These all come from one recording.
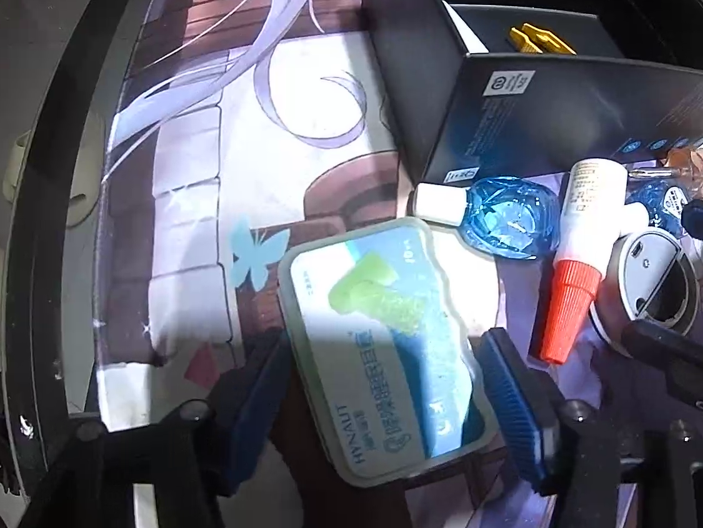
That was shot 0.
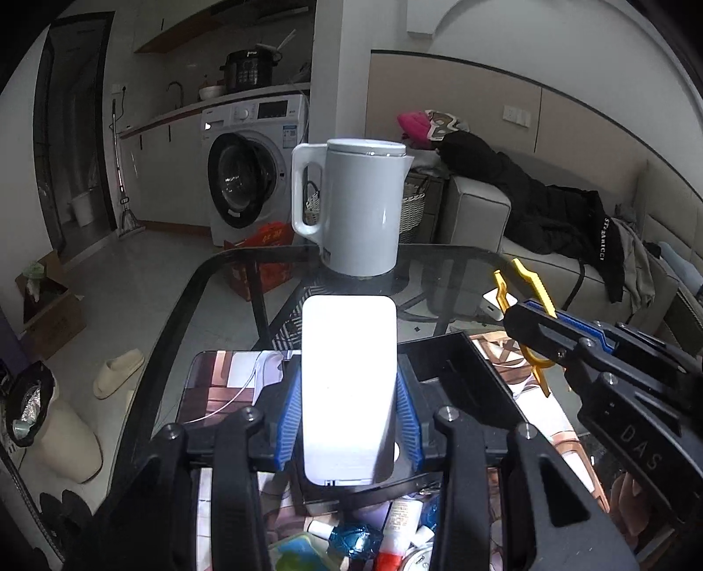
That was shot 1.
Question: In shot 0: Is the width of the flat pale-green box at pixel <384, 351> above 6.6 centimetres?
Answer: Nope.

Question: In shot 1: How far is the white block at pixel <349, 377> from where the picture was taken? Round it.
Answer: About 10 centimetres from the camera.

